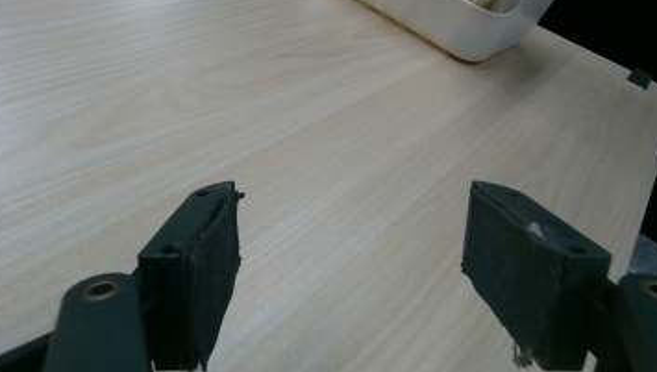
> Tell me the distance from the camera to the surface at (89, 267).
Its depth is about 6.3 inches.
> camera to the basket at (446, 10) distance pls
Looks like 13.6 inches.
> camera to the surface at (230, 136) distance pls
Maybe 9.2 inches.
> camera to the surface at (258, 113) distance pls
The depth is 9.9 inches.
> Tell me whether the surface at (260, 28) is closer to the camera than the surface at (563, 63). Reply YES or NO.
YES.
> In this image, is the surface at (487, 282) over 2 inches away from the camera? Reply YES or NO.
YES.
